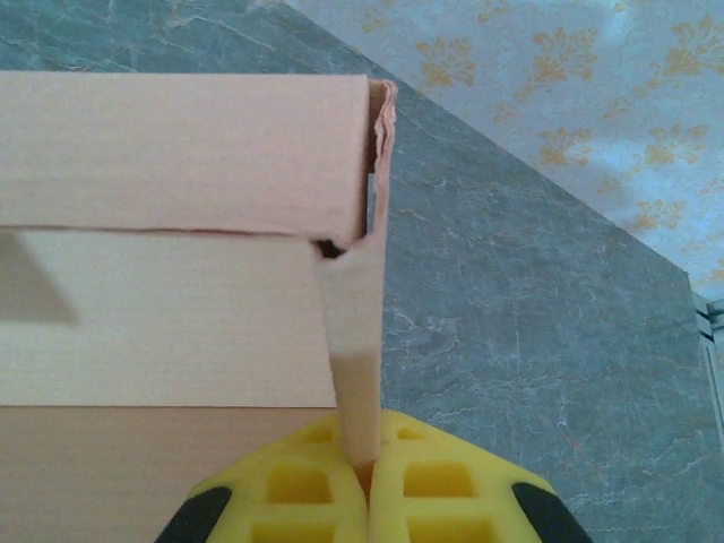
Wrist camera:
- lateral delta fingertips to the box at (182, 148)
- 0.026 meters left.
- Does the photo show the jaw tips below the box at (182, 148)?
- Yes.
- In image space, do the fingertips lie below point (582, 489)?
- No.
